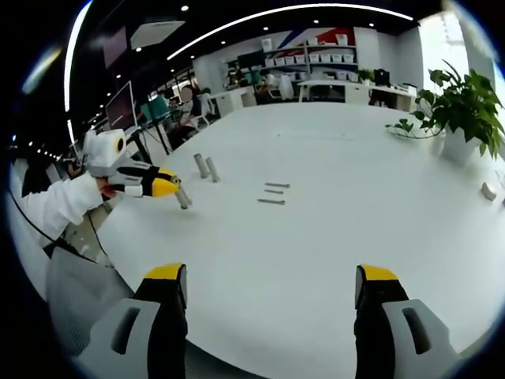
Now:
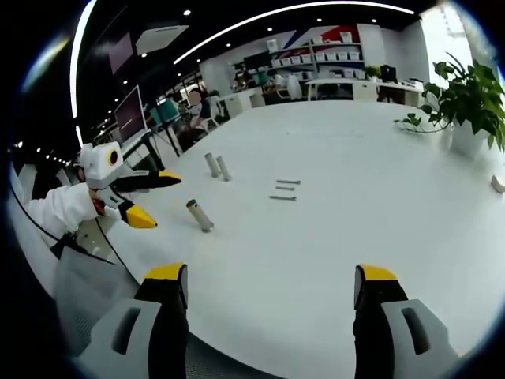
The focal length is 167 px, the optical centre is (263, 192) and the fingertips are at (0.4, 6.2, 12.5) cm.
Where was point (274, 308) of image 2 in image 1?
[267, 311]
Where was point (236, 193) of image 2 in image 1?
[225, 195]
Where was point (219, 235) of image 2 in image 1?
[211, 237]
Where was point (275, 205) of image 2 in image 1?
[265, 208]
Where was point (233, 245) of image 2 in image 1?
[225, 248]
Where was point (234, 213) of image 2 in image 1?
[224, 215]
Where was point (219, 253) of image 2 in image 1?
[211, 255]
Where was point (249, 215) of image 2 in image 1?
[239, 218]
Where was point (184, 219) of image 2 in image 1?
[175, 220]
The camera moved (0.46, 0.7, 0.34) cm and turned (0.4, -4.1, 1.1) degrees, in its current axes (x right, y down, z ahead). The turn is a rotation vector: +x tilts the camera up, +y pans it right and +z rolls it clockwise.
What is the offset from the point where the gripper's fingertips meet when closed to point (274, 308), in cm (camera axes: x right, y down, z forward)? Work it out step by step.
In image 1: (267, 311)
Lens distortion: too large to triangulate
Depth ≈ 16.2 cm
Right of the camera ≈ 1.3 cm
Down from the camera ≈ 13.6 cm
From the fingertips = (right, down, depth) − fingertips = (1.3, 13.6, 16.2) − (0.4, 6.2, 12.5) = (0.9, 7.4, 3.7) cm
Is that point where the fingertips would close? no
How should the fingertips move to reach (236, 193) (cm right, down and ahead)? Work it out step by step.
In image 1: (225, 195)
Lens distortion: small
Corrected for the turn = (225, 195) rotated by (-0.4, 4.1, -1.1) degrees = (237, 197)
Shift in y = 197 − 193 = 4 px, too small to triangulate
Depth ≈ 35.4 cm
Right of the camera = (x − centre x) × depth ÷ focal length = (236 − 263) × 35.4 ÷ 167 = -5.7 cm
Down from the camera = (y − centre y) × depth ÷ focal length = (193 − 192) × 35.4 ÷ 167 = 0.2 cm
From the fingertips = (right, down, depth) − fingertips = (-5.7, 0.2, 35.4) − (0.4, 6.2, 12.5) = (-6.1, -6.0, 22.9) cm
Is that point where the fingertips would close? no
